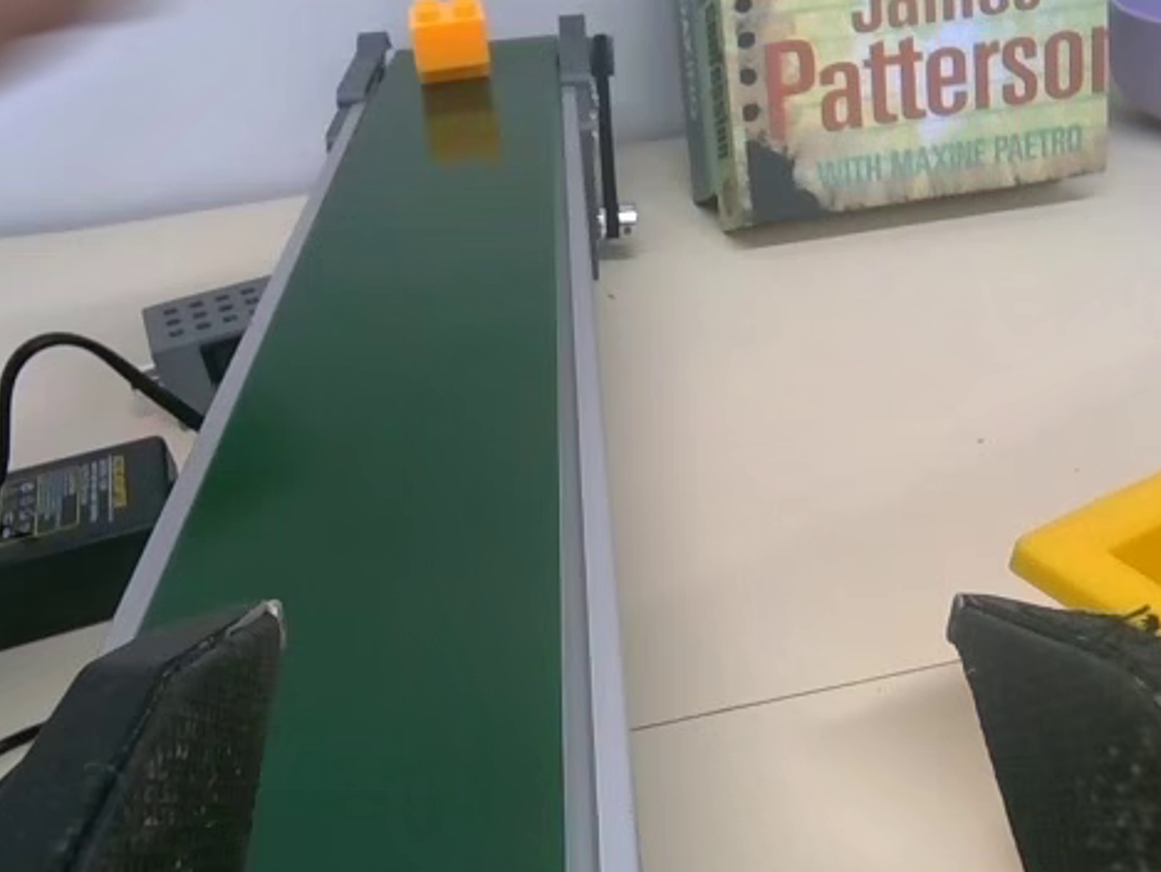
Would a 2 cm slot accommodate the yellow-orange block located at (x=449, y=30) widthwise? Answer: no
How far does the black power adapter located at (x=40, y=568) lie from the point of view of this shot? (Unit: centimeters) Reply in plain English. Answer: From the lens, the black power adapter located at (x=40, y=568) is about 29 cm away.
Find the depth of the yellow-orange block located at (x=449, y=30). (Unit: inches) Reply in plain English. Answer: The depth of the yellow-orange block located at (x=449, y=30) is 17 in.
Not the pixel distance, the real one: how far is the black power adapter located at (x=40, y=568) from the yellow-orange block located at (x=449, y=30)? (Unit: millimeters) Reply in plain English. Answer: The distance of the black power adapter located at (x=40, y=568) from the yellow-orange block located at (x=449, y=30) is about 294 mm.
